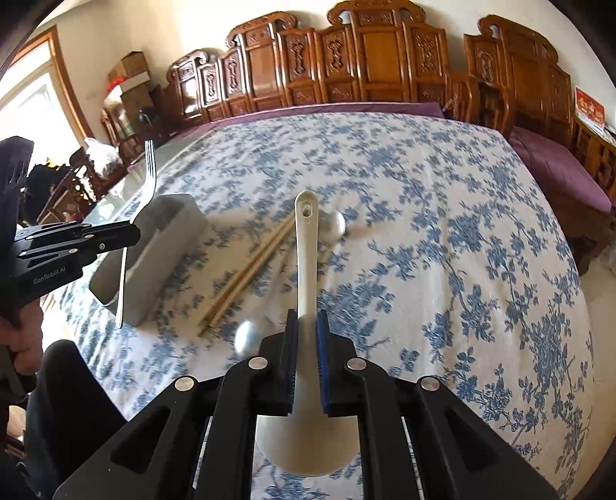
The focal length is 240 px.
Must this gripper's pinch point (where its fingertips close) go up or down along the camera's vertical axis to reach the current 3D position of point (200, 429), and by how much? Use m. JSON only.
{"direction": "down", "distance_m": 0.018}

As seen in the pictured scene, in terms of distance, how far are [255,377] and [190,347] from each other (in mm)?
188

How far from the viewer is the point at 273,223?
31.5 centimetres

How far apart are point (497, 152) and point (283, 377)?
576 mm

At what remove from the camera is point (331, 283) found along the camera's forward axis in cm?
23.7

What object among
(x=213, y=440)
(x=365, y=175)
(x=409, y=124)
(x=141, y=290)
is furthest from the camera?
(x=409, y=124)

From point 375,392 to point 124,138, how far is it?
85.00 inches

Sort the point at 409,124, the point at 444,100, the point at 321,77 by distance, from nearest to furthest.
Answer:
the point at 409,124
the point at 444,100
the point at 321,77

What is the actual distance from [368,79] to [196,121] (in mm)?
1324

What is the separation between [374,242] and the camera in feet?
0.85

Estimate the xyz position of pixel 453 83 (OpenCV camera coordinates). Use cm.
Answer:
(60.1, -72.1, 62.4)

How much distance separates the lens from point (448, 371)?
6.09 inches

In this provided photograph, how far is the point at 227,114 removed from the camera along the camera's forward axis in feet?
4.52

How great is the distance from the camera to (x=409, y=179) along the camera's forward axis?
0.33 metres

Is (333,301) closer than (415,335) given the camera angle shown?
No

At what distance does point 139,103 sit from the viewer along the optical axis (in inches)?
51.96

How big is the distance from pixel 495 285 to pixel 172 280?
1.287 ft

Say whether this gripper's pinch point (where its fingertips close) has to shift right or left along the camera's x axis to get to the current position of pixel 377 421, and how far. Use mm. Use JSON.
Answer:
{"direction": "right", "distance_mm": 18}

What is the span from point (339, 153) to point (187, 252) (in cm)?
32.0

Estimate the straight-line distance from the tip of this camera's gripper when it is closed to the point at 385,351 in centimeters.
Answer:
9.3

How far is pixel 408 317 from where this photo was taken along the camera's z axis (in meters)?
0.20

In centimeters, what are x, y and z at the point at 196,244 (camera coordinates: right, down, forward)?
(-16.4, -2.3, 32.4)

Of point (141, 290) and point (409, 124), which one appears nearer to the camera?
point (141, 290)

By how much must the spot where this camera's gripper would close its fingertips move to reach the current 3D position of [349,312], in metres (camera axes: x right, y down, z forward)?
(0.038, 0.012, 0.083)

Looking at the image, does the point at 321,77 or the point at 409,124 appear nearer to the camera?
the point at 409,124

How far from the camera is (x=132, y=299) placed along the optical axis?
233 mm

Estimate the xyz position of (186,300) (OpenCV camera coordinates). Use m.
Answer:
(-0.146, 0.049, 0.260)
